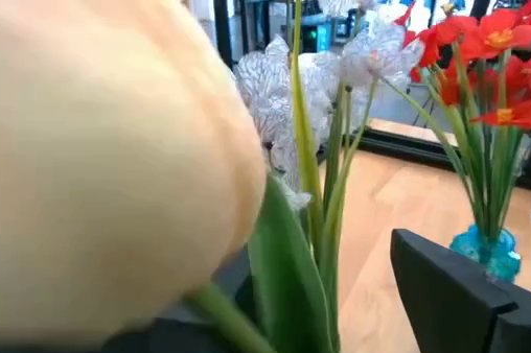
<question>0.09 m forward along the gripper axis — would that still leave it short of the blue vase located at x=498, y=256? Yes or no?</question>
<answer>Yes.</answer>
<question>is the blue vase located at x=498, y=256 left of the jaws
Yes or no?</question>
<answer>No.</answer>
<question>Do I correct left or right to get aligned with the cream tulip stem located at x=208, y=299?</question>
<answer>left</answer>
<question>To line the tool tip up with the blue vase located at x=498, y=256, do you move up or down in the image?</question>
<answer>down</answer>
<question>how far left or right do the fingers have to go to be in line with the leaf located at x=279, y=292
(in m)</question>
<answer>0.016 left</answer>
